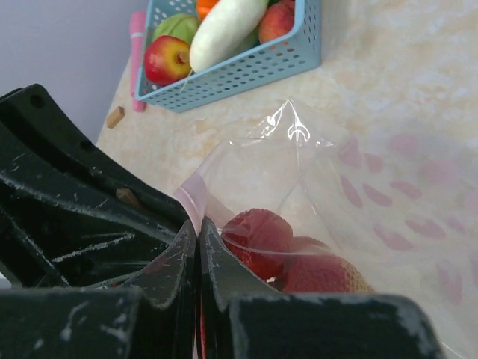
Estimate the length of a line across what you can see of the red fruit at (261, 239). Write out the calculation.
True size ~ 3.3 cm
Endpoints: (236, 216), (283, 259)
Apparent size = sqrt((283 - 236)**2 + (259 - 216)**2) = 64 px
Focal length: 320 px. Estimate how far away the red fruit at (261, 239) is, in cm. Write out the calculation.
Distance from the camera = focal length * true size / apparent size = 320 * 3.3 / 64 = 16.5 cm
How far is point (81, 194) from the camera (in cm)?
14.7
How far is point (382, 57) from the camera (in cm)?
36.3
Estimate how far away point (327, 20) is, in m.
0.423
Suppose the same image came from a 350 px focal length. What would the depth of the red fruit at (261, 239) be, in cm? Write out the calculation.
Distance from the camera = focal length * true size / apparent size = 350 * 3.3 / 64 = 18.0 cm
